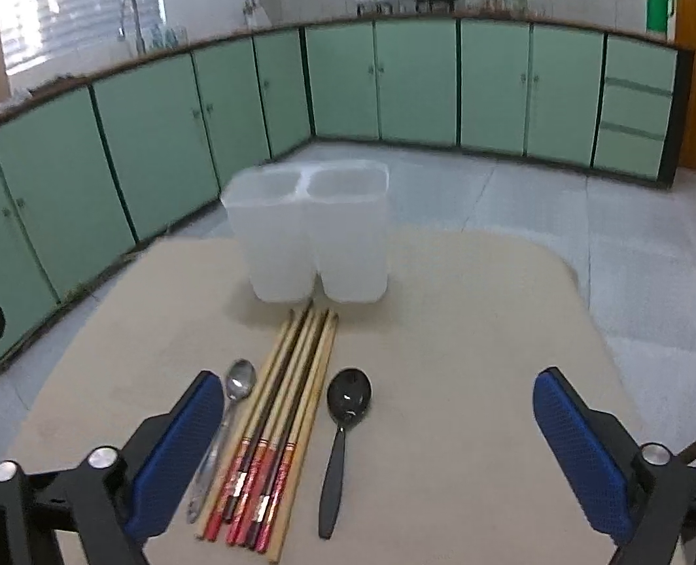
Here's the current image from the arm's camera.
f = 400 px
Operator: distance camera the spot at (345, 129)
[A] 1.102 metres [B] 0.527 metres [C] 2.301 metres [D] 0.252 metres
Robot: C
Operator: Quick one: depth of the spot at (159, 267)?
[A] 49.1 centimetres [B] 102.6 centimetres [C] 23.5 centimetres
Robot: A
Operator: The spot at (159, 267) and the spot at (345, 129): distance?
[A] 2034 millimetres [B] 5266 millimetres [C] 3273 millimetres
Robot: A
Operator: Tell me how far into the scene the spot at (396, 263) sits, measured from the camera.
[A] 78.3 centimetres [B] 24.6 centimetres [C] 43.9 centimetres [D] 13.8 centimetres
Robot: C
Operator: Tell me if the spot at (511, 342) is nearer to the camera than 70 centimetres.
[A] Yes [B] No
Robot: A
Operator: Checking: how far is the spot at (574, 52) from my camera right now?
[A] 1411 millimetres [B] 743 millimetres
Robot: A
